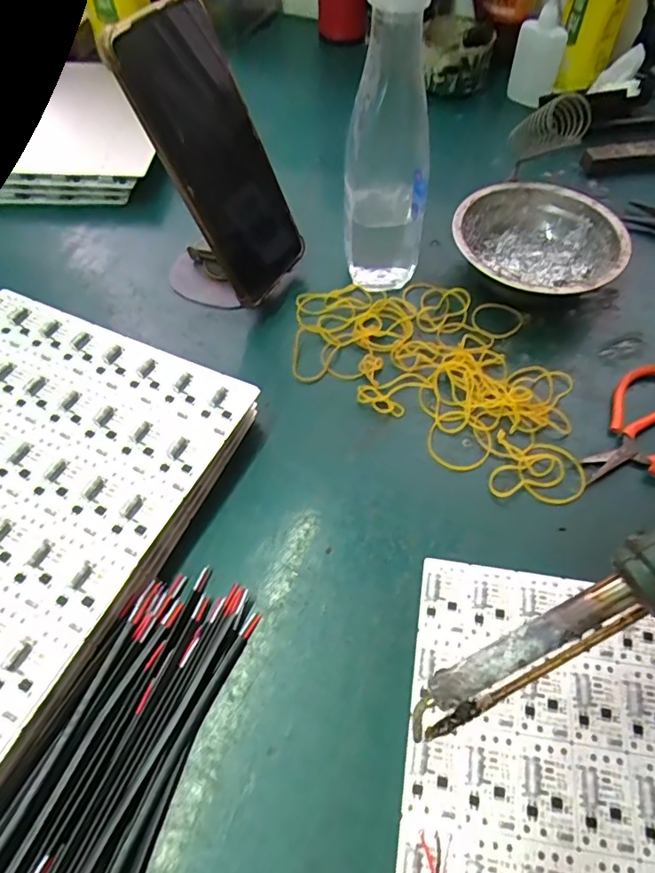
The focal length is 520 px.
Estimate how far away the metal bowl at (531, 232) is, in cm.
40.4
